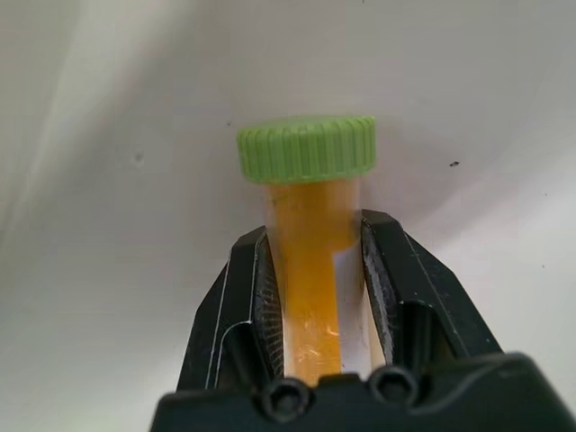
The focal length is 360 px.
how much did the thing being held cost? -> can't tell its price from the photo
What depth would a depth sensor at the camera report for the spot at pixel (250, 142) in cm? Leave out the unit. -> 7.9
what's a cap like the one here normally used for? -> closing a container so nothing spills out
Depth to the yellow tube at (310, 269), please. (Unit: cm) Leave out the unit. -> 8.7
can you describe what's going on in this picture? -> a black gripper is holding a small tube with a ridged green cap and an orange section along its body. behind it is a plain, pale surface with a few dark specks and some soft shadows.
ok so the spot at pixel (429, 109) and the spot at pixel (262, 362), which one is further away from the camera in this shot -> spot at pixel (429, 109)
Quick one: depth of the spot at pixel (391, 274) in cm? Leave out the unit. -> 7.0
